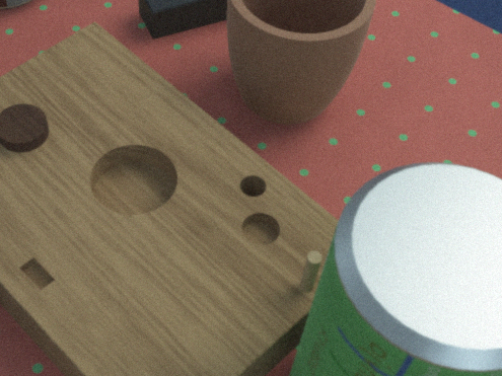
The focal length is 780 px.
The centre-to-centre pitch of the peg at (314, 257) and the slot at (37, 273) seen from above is 10.6 centimetres.
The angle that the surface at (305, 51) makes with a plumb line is 0°.
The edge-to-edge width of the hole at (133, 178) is 3.7 centimetres.
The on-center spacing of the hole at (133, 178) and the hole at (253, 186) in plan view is 5.1 centimetres.
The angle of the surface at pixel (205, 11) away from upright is 0°.
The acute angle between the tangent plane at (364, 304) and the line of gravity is 45°.
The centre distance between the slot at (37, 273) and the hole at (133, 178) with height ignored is 5.9 centimetres.
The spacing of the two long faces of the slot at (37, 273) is 0.7 centimetres.
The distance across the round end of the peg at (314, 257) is 0.5 centimetres.
